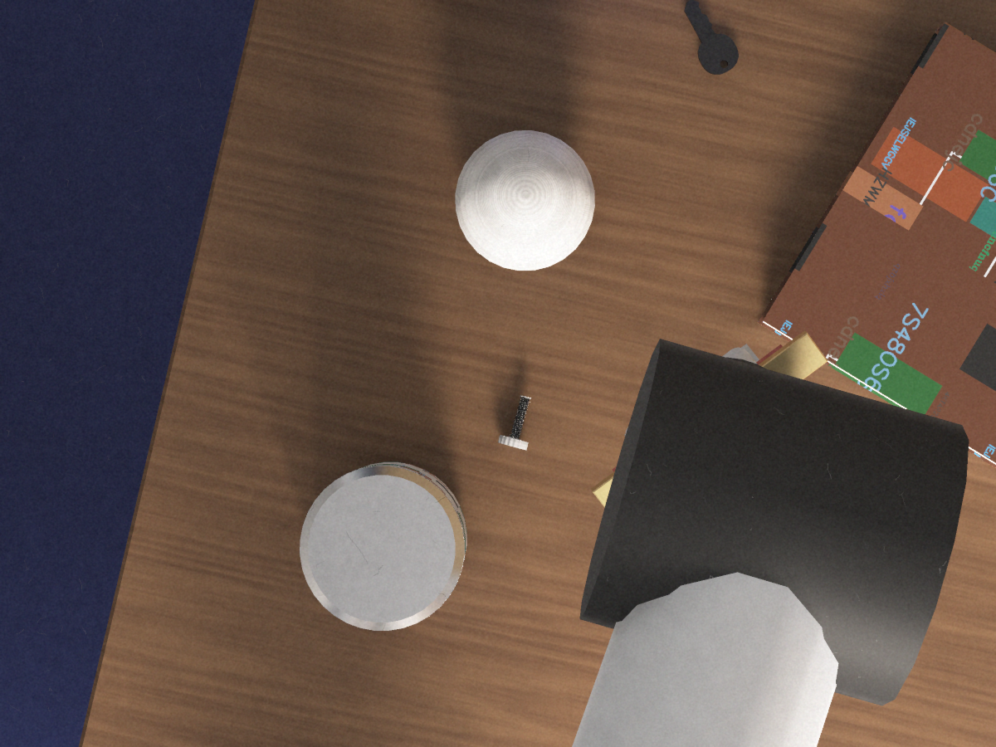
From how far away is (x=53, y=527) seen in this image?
205.8 cm

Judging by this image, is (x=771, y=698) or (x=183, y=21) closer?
(x=771, y=698)

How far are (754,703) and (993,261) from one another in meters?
0.44

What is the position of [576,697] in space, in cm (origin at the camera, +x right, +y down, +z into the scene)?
(3.8, 15.8, 133.5)

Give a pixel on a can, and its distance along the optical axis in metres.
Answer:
(383, 546), 1.226 metres

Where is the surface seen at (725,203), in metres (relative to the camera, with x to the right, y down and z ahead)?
(0.111, -0.083, 1.339)

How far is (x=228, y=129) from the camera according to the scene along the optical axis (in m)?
1.34

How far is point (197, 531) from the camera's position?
1.34 metres

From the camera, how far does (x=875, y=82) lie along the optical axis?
134.0cm

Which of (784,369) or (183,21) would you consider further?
(183,21)

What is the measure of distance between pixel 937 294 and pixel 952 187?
0.168ft

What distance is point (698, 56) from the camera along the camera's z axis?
1337mm

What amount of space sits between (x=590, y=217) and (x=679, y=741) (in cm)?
42.4

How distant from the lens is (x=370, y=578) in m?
1.23

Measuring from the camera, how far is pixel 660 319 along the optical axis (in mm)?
1338

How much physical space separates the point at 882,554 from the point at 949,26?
44.7 cm

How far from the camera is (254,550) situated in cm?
133.6

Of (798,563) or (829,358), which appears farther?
(829,358)

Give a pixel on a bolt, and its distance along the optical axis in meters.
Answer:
(517, 427), 1.328 meters
